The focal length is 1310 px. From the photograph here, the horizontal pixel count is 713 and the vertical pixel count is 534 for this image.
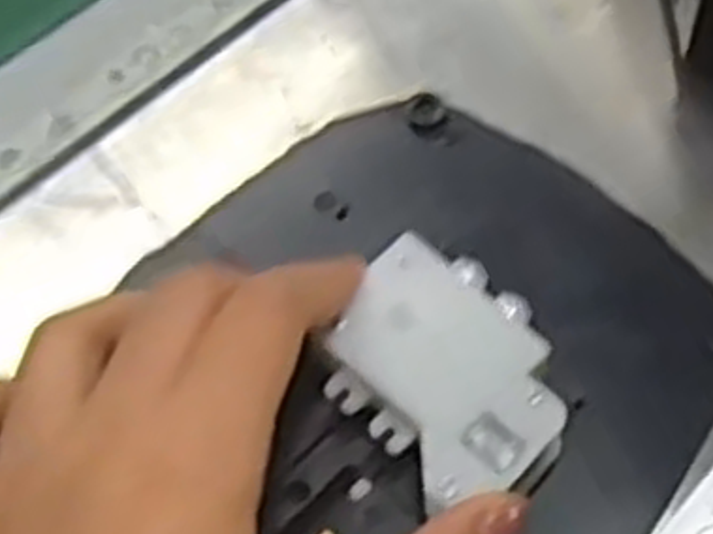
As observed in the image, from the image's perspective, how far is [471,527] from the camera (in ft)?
0.94

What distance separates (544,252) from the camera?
357mm

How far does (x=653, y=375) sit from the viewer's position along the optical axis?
337mm

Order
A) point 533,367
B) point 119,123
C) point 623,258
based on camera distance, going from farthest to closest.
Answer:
point 119,123 > point 623,258 > point 533,367

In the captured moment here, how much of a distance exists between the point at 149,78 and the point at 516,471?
0.573ft

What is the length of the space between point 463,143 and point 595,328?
0.223 feet

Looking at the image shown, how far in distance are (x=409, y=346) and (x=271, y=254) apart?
0.06 meters

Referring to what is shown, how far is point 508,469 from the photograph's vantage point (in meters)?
0.30

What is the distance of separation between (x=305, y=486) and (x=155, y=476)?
0.05m

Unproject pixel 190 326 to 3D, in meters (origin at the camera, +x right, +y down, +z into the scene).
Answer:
(-0.034, 0.012, 0.292)

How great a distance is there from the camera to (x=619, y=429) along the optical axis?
0.33 meters

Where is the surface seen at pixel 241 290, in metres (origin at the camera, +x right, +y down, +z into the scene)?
(-0.024, 0.005, 0.297)

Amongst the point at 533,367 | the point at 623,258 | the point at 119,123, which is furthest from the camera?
the point at 119,123

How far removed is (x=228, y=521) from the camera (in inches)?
10.51

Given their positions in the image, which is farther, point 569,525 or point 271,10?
point 271,10

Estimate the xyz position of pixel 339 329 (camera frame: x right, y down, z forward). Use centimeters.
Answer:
(-0.3, 1.5, 32.1)

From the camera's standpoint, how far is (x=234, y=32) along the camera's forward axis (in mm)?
410

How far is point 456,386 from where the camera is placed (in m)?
0.31

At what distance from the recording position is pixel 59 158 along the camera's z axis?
0.39 m

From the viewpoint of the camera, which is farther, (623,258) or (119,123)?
(119,123)

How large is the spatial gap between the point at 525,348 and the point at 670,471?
0.162 feet

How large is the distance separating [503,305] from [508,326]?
1.0cm
